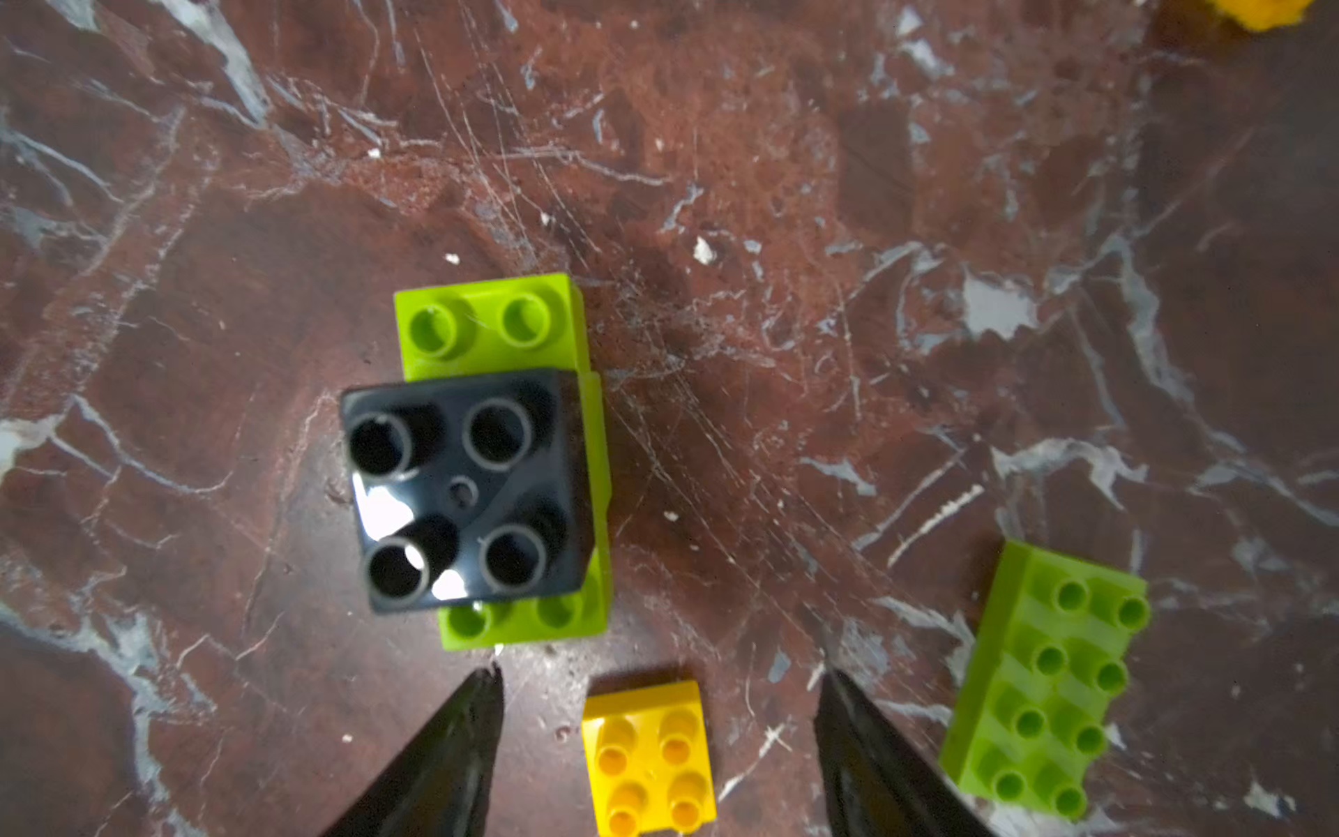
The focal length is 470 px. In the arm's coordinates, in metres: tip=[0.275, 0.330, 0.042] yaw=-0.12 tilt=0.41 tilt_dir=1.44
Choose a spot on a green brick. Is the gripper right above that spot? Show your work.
Green brick: at (1067, 612)
Spot straight below the gripper: (658, 609)
Error right in the picture ≈ 0.101 m
Error up in the picture ≈ 0.007 m
Picture right, in the arm's axes = (cos(yaw), sin(yaw)) = (cos(-0.12), sin(-0.12)) = (0.993, -0.120)
Picture up, in the arm's axes = (-sin(yaw), cos(yaw)) = (0.120, 0.993)
Move = error right × picture right + error up × picture up = 0.101 × (0.993, -0.120) + 0.007 × (0.120, 0.993) = (0.101, -0.005) m
Target = tip + move = (0.275, 0.330) + (0.101, -0.005) = (0.376, 0.325) m
Length of the move = √(0.101² + (-0.005)²) = 0.101 m
Lined up (within 0.02 m)? 0.101 ≥ 0.02, so no
